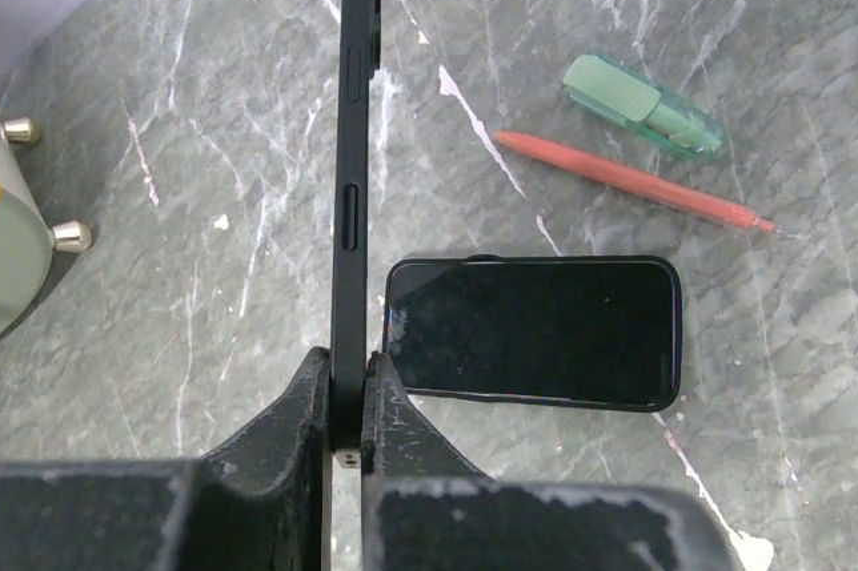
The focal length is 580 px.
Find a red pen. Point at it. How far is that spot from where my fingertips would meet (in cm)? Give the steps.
Where the fingertips would meet: at (357, 360), depth ≈ 14.9 cm
Red pen: at (628, 179), depth ≈ 28.8 cm
Forward = object depth - fingertip depth = 28.8 - 14.9 = 13.9 cm
Right of the fingertips ≈ 13.0 cm
Down from the fingertips ≈ -7.4 cm
Total distance = √(forward² + right² + down²) = √(13.9² + 13.0² + (-7.4)²) = 20.4 cm
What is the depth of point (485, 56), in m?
0.338
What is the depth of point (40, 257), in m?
0.413
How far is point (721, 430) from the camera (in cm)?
26.4
